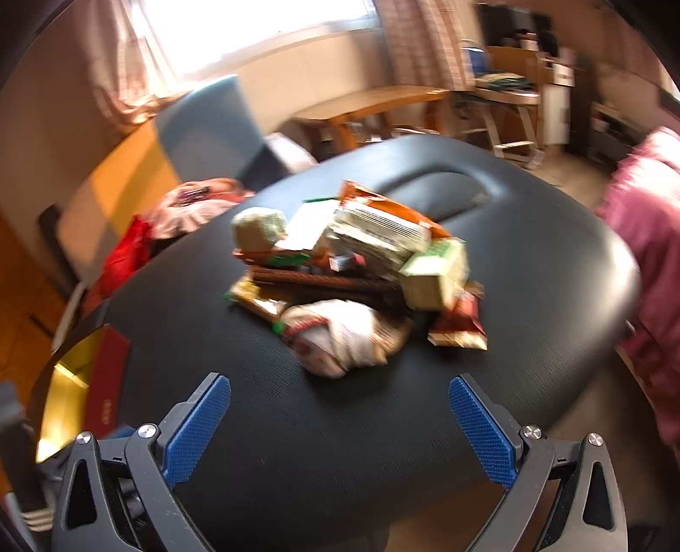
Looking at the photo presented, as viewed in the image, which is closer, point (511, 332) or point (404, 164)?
point (511, 332)

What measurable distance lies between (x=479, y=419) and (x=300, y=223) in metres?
0.26

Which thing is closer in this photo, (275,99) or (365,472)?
(365,472)

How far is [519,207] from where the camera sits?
27.7 centimetres

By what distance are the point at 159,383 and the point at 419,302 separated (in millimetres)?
306

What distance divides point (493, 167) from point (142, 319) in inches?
25.22

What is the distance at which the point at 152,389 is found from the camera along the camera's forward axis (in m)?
0.24

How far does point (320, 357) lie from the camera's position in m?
0.18

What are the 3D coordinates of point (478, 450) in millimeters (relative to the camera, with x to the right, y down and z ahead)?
(52, 63, 71)

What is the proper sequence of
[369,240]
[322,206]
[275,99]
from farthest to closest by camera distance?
[275,99] → [322,206] → [369,240]

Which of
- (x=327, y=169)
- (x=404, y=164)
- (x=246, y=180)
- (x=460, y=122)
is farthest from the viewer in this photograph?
(x=460, y=122)

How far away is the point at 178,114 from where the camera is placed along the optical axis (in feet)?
2.41

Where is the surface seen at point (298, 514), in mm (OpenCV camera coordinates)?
(-29, 167, 128)

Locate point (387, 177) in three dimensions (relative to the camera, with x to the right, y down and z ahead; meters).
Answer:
(0.078, -0.161, 0.405)

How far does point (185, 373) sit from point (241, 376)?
0.08 metres

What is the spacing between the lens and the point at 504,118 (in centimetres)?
125.2

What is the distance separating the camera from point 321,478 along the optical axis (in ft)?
0.48

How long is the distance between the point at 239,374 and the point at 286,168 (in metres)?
0.56

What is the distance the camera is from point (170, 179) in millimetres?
826

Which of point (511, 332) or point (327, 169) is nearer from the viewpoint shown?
point (511, 332)

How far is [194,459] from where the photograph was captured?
0.07 metres

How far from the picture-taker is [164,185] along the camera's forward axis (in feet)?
2.71

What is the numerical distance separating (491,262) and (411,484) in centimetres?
21.3
